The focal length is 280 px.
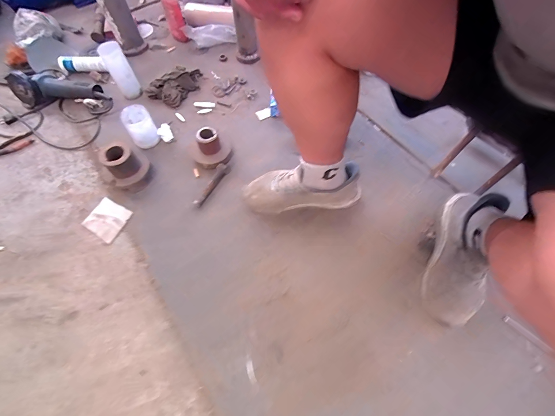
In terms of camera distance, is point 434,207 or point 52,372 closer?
point 52,372

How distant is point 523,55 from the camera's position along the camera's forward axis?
32.3 cm

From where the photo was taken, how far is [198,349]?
1.954ft

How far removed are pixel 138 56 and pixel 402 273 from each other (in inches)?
48.17

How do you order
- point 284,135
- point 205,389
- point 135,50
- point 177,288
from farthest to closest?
point 135,50 > point 284,135 > point 177,288 > point 205,389

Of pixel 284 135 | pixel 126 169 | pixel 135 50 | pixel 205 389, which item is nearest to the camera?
pixel 205 389

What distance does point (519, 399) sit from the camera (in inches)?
21.67

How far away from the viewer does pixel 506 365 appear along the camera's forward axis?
22.85 inches

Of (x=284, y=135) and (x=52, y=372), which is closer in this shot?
(x=52, y=372)

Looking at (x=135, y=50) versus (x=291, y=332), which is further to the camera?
(x=135, y=50)

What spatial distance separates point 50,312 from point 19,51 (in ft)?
3.50

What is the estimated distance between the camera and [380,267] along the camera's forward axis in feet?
2.21

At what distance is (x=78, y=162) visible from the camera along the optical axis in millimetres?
860

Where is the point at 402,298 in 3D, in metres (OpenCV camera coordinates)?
(0.289, 0.210, 0.644)

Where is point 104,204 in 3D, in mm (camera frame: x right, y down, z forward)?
(-487, -11, 782)

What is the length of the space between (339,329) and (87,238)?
67.8 cm

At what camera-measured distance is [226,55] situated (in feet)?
3.56

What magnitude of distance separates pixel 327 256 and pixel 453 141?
0.55m

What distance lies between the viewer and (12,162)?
871mm

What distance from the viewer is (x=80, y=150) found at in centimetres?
88.9

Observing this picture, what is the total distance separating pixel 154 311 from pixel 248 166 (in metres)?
0.45

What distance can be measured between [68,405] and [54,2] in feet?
5.76

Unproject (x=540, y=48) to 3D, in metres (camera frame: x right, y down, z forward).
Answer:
(0.270, -0.163, 0.285)
